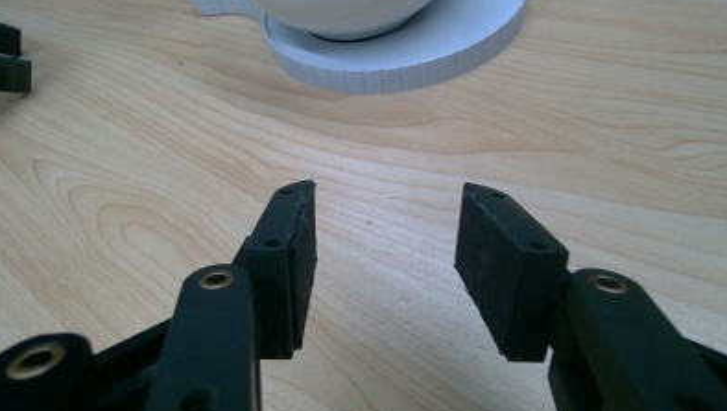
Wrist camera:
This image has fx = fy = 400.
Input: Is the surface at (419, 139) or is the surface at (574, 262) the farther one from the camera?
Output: The surface at (419, 139), by depth.
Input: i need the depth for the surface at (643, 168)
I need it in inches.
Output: Its depth is about 6.5 inches.
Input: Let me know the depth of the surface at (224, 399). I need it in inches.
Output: I'd estimate 1.9 inches.
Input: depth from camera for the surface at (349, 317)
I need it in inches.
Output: About 5.8 inches.
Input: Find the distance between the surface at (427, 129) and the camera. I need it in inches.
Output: It's about 7.8 inches away.
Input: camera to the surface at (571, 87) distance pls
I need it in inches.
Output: About 7.8 inches from the camera.
